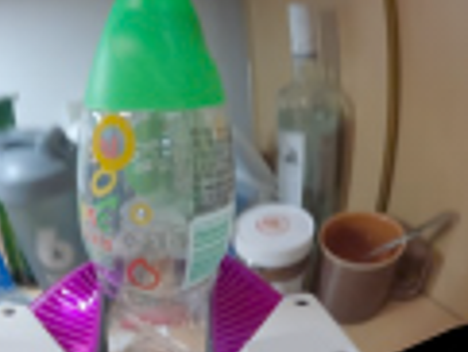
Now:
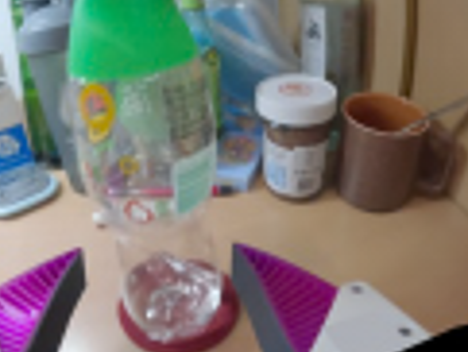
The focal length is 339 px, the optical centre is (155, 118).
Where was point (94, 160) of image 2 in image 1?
moved
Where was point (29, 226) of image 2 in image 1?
hidden
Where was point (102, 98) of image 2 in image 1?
moved
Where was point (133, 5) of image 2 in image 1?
moved
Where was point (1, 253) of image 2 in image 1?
out of view
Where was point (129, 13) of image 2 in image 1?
moved
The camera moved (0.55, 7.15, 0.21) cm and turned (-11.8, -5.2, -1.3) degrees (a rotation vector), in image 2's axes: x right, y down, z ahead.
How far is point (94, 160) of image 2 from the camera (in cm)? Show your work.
Match in image 1: it moved, so can't triangulate
Estimated depth: about 13.8 cm
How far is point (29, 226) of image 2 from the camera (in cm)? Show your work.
Match in image 1: hidden, so can't triangulate
Estimated depth: about 33.2 cm
